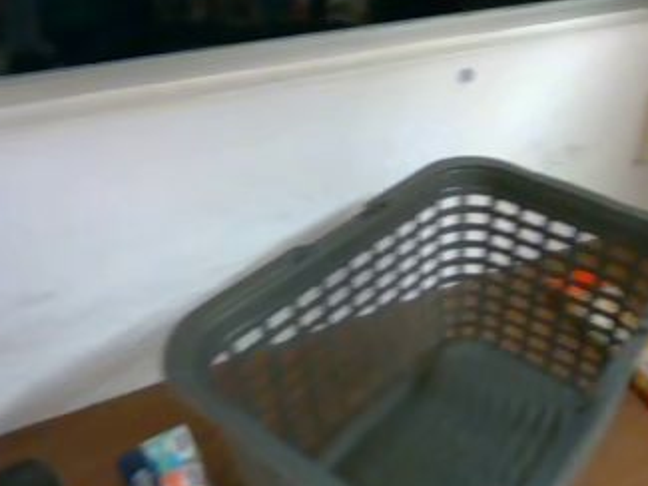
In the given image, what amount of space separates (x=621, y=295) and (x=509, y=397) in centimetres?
19.0

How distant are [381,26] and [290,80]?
0.137 metres

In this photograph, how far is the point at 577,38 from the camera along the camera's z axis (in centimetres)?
82.2

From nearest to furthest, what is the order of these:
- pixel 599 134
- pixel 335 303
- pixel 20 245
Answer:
pixel 335 303
pixel 20 245
pixel 599 134

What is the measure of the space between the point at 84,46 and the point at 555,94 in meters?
0.572

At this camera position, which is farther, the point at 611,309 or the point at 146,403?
the point at 146,403

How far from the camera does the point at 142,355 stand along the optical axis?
32.84 inches

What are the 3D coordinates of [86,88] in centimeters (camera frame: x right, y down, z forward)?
(-21.8, -14.5, 66.7)

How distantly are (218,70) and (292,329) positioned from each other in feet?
0.907

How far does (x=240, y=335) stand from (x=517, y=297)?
1.209 feet

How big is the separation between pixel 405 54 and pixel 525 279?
0.297 m

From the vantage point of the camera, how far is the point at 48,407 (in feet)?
2.707

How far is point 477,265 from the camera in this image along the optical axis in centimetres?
77.6

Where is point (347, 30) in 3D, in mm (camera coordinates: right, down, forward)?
(30, -243, 758)

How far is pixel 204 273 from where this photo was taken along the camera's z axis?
806 millimetres

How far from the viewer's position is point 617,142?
948 millimetres

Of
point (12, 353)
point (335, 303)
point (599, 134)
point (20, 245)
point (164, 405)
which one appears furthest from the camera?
point (599, 134)

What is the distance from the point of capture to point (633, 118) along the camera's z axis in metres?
0.935

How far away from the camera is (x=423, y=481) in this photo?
66.7 centimetres

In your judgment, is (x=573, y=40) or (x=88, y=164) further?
(x=573, y=40)

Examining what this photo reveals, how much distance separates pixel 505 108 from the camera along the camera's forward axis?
0.841m

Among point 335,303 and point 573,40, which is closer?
point 335,303

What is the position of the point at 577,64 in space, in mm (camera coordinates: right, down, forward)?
(345, -246, 846)
